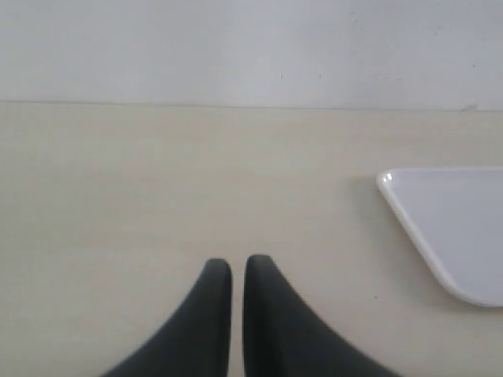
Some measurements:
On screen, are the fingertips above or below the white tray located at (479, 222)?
below
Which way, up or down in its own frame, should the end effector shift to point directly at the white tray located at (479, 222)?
down
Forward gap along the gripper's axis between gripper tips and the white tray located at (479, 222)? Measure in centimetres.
about 31 centimetres
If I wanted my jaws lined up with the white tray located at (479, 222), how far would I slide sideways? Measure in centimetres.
right: 22 centimetres
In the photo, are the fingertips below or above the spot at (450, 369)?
above
